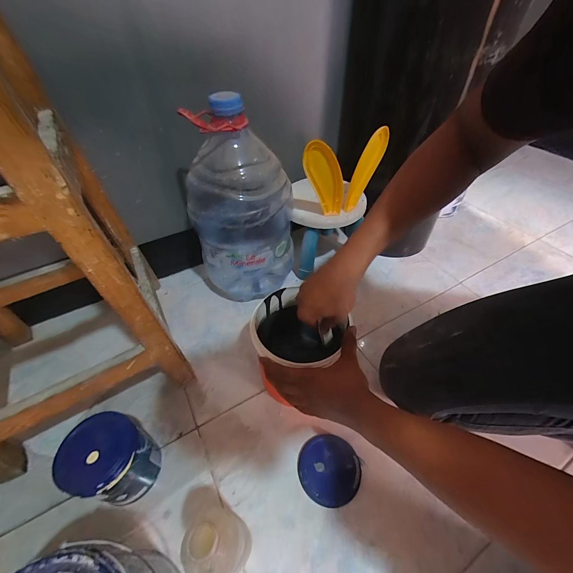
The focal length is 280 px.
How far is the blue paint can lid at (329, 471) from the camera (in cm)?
50.6
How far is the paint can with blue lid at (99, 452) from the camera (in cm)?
46.9
